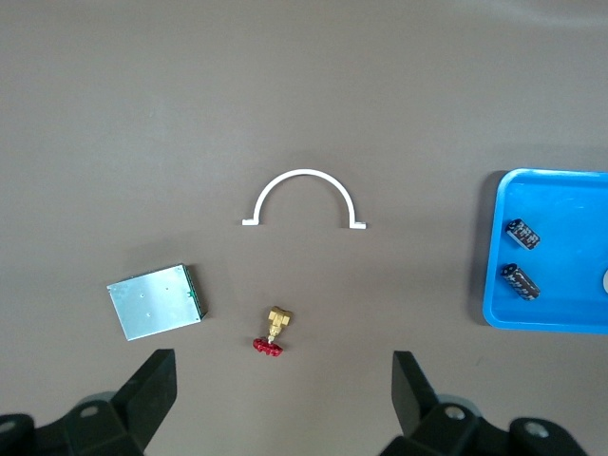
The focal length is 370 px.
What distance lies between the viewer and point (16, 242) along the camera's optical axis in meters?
0.618

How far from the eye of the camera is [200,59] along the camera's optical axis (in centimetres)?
57.9

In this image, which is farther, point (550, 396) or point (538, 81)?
point (550, 396)

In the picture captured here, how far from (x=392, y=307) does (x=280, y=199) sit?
0.266 m

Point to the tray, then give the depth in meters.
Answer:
(560,286), 0.627 meters

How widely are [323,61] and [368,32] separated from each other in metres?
0.082

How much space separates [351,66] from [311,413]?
59.7 centimetres

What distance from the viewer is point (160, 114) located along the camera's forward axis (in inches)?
23.24

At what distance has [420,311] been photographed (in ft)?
2.078

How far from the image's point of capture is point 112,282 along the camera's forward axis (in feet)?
2.061

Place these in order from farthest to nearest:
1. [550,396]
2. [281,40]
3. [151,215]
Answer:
1. [550,396]
2. [151,215]
3. [281,40]

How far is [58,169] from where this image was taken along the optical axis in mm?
602

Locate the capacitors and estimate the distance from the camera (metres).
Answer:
[522,235], 0.590 metres

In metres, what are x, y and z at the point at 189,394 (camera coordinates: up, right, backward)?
(-0.292, -0.211, -0.656)

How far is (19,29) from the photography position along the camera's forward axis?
574mm

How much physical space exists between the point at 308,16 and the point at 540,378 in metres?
0.731

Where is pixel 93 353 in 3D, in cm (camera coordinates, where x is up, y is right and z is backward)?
(-21.6, -37.8, -64.6)

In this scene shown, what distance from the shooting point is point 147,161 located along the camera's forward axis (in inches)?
23.65

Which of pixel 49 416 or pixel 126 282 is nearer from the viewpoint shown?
pixel 126 282
